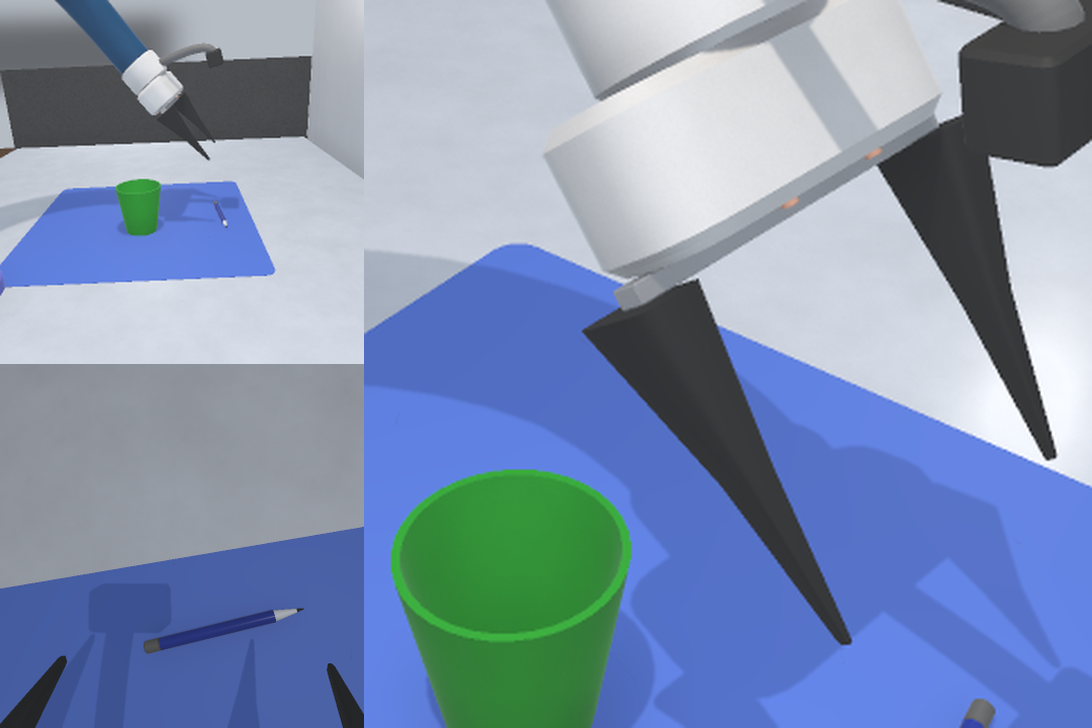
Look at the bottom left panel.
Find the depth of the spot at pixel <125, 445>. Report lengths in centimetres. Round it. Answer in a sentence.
The spot at pixel <125, 445> appears at a camera distance of 31 centimetres.

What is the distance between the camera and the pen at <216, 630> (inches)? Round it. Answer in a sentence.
The pen at <216, 630> has a depth from the camera of 10 inches.

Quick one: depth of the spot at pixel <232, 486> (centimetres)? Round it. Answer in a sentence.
Looking through the camera, the spot at pixel <232, 486> is about 29 centimetres away.

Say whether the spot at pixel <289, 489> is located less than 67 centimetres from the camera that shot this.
yes

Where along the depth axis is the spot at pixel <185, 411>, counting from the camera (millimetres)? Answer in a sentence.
The spot at pixel <185, 411> has a depth from the camera of 309 millimetres.

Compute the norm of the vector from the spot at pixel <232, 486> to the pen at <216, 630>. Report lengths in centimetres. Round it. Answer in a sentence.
Measured in 3D, the distance from the spot at pixel <232, 486> to the pen at <216, 630> is 11 centimetres.

